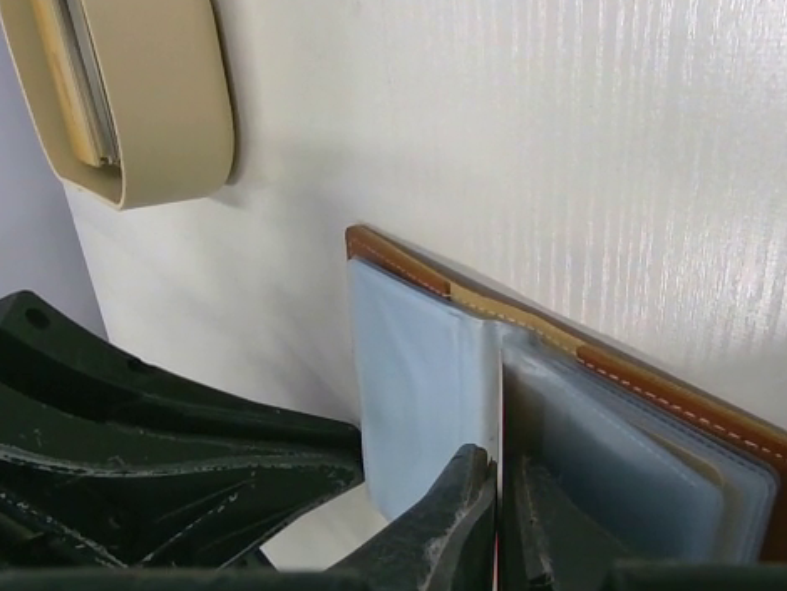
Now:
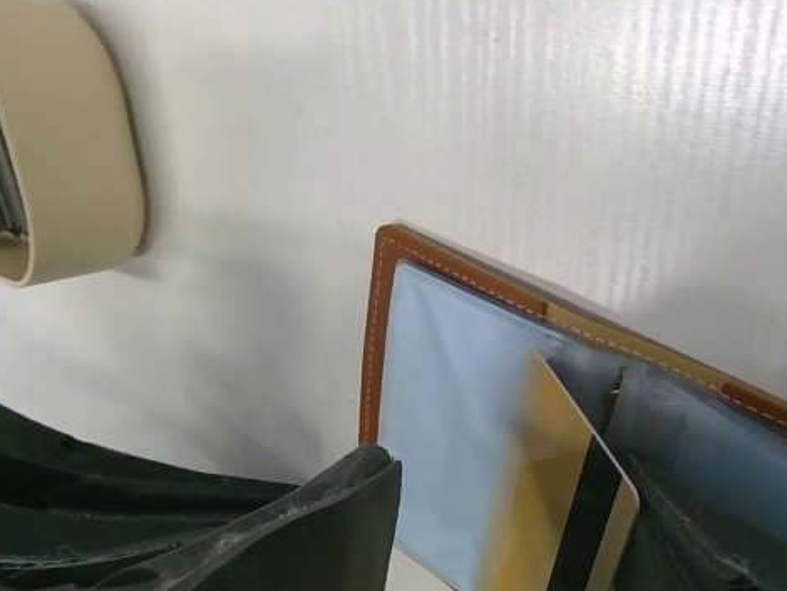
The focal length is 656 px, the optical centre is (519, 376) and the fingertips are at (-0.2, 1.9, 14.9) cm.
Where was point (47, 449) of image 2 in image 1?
[112, 367]
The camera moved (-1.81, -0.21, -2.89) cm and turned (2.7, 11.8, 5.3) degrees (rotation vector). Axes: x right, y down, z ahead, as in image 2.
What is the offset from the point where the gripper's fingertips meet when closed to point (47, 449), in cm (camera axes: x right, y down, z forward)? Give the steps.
Same point in image 1: (112, 367)
Lens distortion: small
Without the rotation = (112, 367) rotated by (-2.7, -11.8, -5.3) degrees = (-104, 450)
Parallax in x = -104 - 47 = -151 px
Pixels from centre = -104 - 519 = -623 px
Depth = (focal length × move right - pixels from centre × move ahead) / parallax = (656 × (-1.81) - (-623) × (-2.89)) / (-151) = (-1187.36 - 1800.47) / (-151) = -2987.83 / (-151) = 19.8 cm
Right of the camera ≈ -14.6 cm
Down from the camera ≈ 2.3 cm
Offset = (right, down, depth) - fingertips = (-14.6, 2.3, 19.8) - (-0.2, 1.9, 14.9) = (-14.4, 0.4, 4.9) cm
Is that point where the fingertips would close? no
